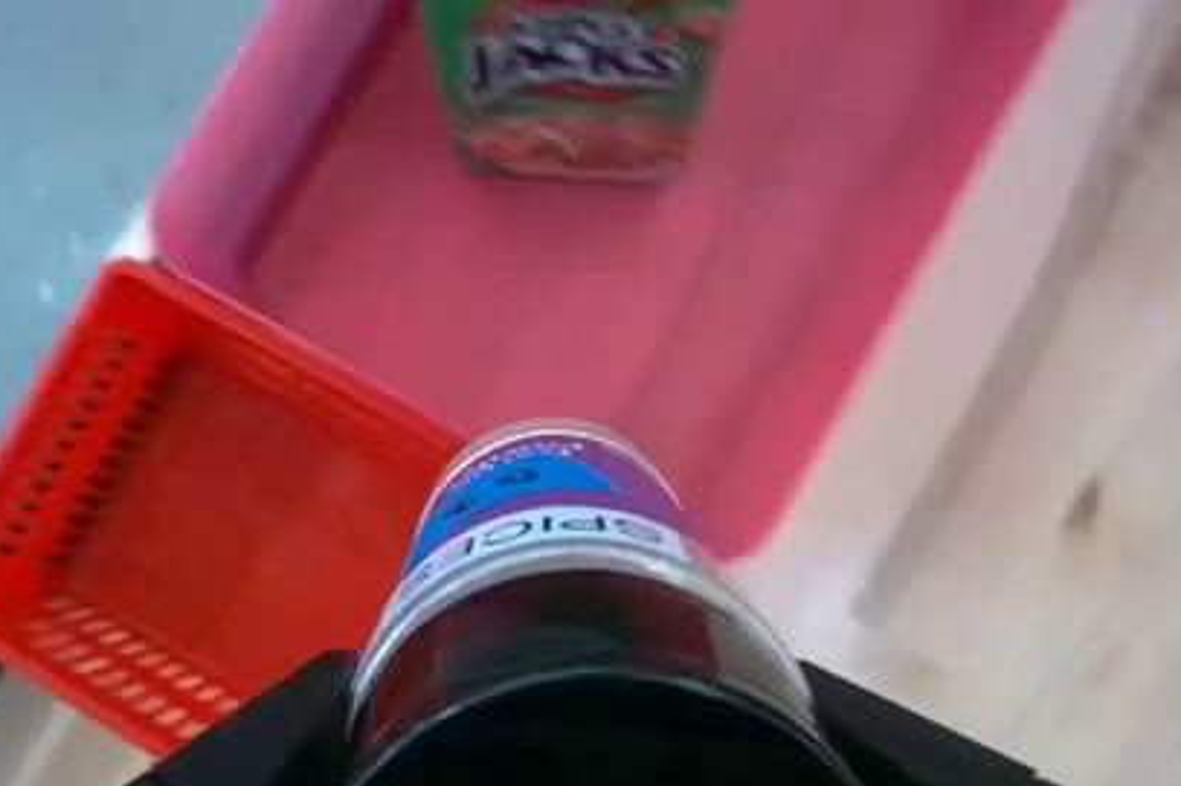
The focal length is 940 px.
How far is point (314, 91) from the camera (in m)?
0.296
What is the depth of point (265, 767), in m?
0.076
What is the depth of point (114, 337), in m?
0.272
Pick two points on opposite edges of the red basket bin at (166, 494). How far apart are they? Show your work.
Actual size ~ 11.2 cm
Edges: (79, 709), (300, 344)
Size in pixels = sqrt((300 - 79)**2 + (709 - 344)**2) = 427 px
